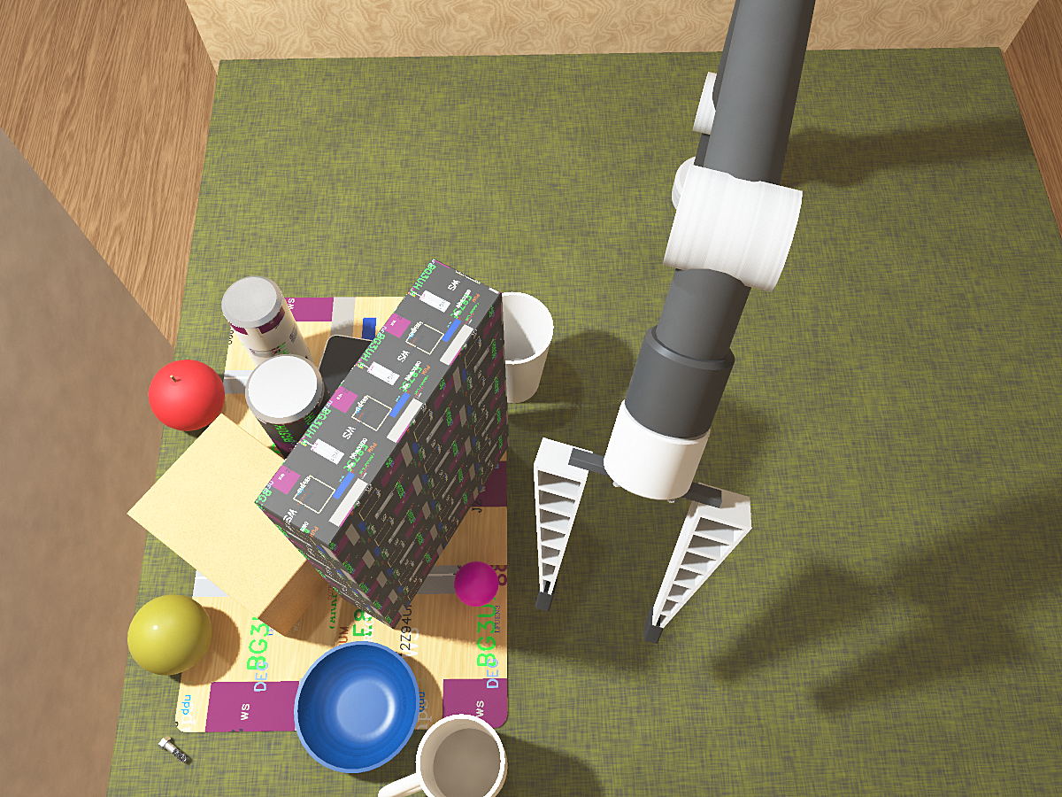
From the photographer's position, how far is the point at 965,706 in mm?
770

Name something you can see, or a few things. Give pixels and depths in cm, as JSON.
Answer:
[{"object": "ball", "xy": [476, 584], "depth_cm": 77.0}]

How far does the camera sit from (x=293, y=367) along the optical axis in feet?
2.505

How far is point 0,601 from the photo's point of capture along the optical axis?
116.8cm

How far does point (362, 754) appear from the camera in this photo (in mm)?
740

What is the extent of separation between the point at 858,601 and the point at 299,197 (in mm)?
714

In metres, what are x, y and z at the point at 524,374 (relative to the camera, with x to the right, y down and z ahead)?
(-0.006, -0.022, 0.809)

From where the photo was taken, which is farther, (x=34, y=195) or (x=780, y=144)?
(x=34, y=195)

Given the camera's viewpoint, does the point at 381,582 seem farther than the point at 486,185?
No

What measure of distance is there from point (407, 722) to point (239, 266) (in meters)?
0.506

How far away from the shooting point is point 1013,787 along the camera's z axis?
2.441 ft

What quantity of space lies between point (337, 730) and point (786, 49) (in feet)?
2.045

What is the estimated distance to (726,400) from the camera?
889 mm

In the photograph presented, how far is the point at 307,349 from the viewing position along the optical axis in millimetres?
873

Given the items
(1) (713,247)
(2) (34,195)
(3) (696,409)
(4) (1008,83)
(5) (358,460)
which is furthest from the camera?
(2) (34,195)

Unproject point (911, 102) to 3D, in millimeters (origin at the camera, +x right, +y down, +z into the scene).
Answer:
(450, -350, 1049)

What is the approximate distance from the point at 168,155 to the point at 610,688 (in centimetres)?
189.9

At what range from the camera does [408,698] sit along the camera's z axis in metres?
0.754
